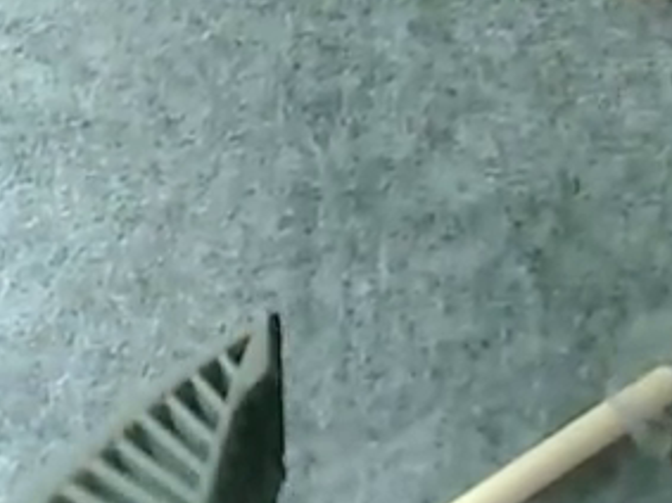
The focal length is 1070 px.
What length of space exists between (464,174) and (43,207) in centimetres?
8.8

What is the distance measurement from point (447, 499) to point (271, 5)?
10.2cm

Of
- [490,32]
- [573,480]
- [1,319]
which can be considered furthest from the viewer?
[1,319]

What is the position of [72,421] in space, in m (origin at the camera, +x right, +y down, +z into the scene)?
(-0.049, 0.031, 0.204)

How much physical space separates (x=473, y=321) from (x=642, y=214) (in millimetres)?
33

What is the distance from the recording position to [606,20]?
18.7 centimetres

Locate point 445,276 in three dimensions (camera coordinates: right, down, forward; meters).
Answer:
(0.019, 0.004, 0.186)

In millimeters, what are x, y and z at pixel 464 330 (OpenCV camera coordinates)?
(22, 13, 182)

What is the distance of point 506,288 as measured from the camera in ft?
0.594

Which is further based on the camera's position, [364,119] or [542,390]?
[364,119]

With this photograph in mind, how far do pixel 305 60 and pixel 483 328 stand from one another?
0.064 metres

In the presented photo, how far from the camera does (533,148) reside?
7.31 inches

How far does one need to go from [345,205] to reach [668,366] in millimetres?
63

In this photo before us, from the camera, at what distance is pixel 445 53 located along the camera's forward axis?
0.196 meters

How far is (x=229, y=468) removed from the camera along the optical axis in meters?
0.105

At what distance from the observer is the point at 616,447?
16.8cm

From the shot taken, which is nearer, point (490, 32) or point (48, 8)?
point (490, 32)

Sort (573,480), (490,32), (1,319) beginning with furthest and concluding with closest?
(1,319)
(490,32)
(573,480)

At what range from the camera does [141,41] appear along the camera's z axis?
0.223m

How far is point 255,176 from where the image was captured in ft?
0.669

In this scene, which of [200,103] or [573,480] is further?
[200,103]

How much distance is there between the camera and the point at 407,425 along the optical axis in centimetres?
18.1
